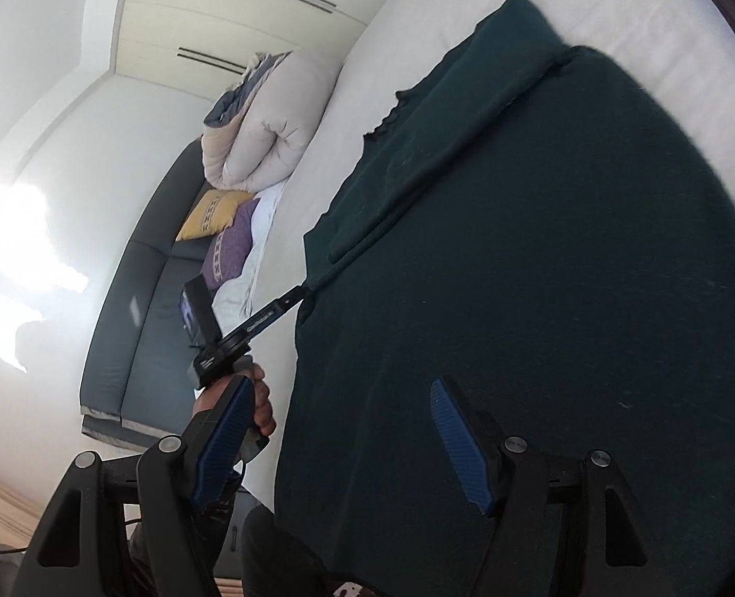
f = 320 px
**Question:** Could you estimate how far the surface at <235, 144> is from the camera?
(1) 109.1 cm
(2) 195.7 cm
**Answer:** 1

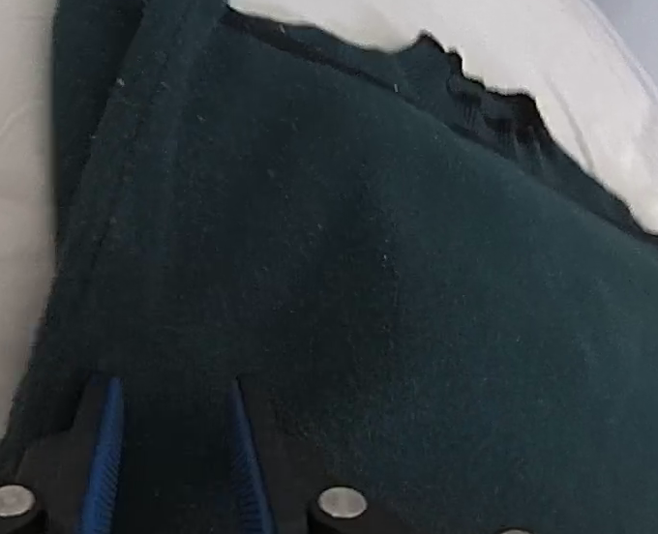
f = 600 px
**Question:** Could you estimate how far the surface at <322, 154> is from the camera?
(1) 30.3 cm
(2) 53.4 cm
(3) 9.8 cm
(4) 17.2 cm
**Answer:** 4

